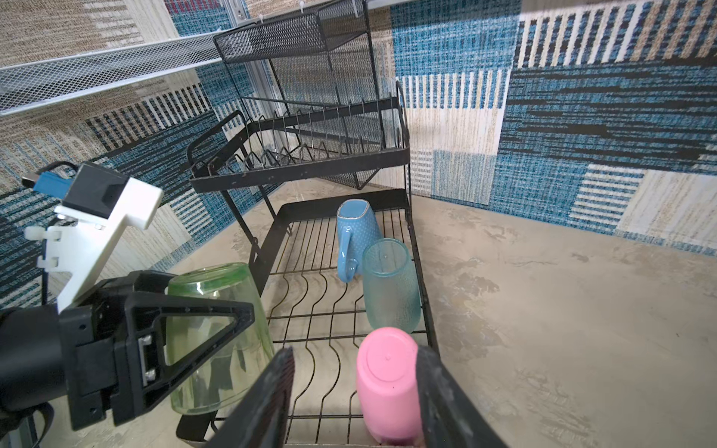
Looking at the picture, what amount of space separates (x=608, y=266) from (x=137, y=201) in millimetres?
606

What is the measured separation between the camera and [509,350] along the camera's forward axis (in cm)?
33.6

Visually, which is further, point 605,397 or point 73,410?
point 605,397

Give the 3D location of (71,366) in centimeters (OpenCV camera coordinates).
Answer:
(-16.2, 7.7, 14.4)

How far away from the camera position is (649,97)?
1.157ft

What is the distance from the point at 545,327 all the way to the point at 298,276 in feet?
1.301

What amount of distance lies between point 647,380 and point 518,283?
0.157m

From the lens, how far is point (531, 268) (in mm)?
419

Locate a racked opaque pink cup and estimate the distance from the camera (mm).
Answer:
[388,373], 225 mm

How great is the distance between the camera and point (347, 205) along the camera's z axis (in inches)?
16.79

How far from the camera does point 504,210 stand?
55.6cm

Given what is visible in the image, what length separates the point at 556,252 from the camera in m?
0.436

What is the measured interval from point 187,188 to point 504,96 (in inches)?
29.53

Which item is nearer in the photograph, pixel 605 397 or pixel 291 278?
pixel 605 397

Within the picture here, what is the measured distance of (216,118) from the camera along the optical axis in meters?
0.685

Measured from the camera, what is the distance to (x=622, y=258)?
1.325ft

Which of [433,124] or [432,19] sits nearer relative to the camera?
[432,19]

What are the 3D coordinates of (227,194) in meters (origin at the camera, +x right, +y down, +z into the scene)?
(-0.190, -0.039, 0.379)
